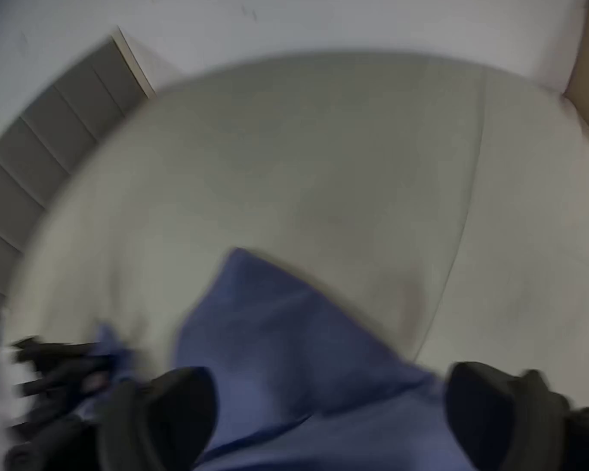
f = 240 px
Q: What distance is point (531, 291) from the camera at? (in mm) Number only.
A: 128
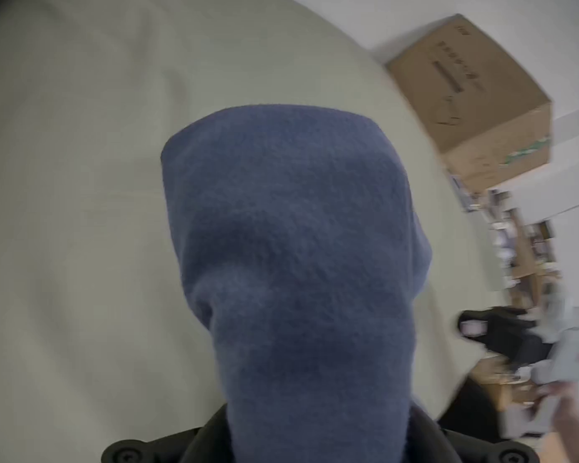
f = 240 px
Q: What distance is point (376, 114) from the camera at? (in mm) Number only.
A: 433
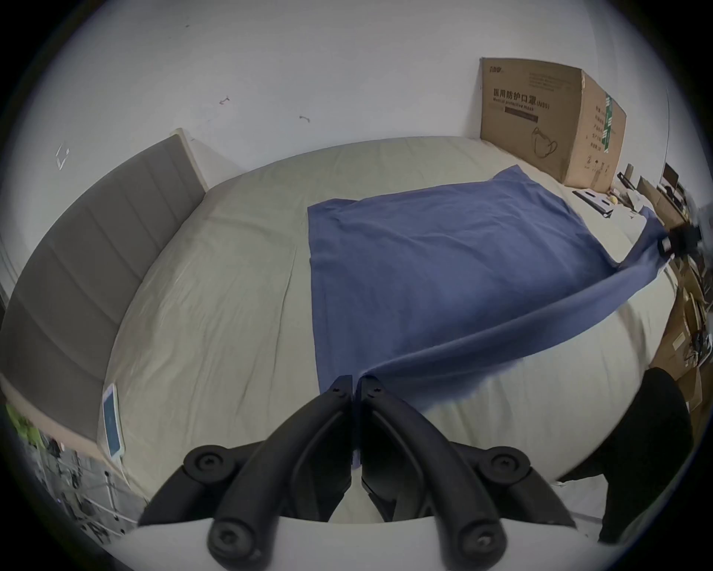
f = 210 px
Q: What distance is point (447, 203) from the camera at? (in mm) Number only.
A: 389
